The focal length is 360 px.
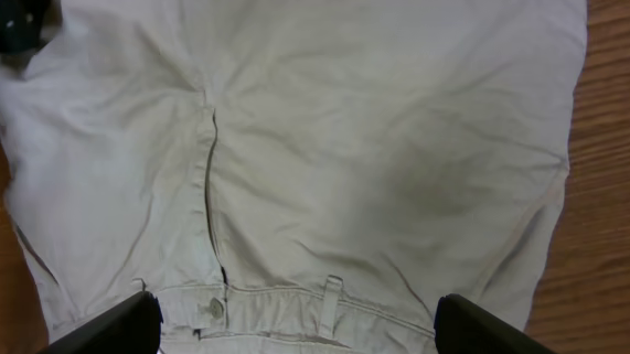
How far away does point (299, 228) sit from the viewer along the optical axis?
30.7cm

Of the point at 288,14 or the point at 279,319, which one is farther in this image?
the point at 279,319

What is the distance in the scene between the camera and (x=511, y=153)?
0.878ft

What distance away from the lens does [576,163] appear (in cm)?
26.0

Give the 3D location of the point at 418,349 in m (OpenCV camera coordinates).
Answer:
(0.085, 0.142, 0.297)

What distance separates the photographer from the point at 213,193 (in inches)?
12.59

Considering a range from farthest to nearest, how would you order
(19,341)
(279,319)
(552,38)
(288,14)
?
(19,341)
(279,319)
(288,14)
(552,38)

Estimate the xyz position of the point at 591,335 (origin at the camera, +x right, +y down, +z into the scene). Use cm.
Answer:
(20.3, 11.7, 27.0)

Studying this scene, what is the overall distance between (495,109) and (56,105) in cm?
39.8

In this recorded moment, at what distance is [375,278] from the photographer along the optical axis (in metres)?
0.298

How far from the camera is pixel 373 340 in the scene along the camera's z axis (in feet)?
0.998

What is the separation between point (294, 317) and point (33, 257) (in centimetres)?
29.6

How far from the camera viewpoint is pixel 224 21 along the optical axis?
0.299 m

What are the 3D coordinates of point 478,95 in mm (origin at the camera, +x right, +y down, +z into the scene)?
(119, -60, 268)

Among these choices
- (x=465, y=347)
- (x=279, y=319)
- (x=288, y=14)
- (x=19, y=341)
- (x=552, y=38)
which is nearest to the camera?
(x=465, y=347)

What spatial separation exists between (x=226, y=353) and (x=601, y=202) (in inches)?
13.05

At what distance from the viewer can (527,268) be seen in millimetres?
274

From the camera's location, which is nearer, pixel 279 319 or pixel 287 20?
pixel 287 20

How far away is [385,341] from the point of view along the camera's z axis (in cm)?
30.2

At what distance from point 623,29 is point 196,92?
12.39 inches

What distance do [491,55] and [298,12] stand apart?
14.9 centimetres

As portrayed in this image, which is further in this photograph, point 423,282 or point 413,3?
point 423,282

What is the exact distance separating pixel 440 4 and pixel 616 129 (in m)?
0.147
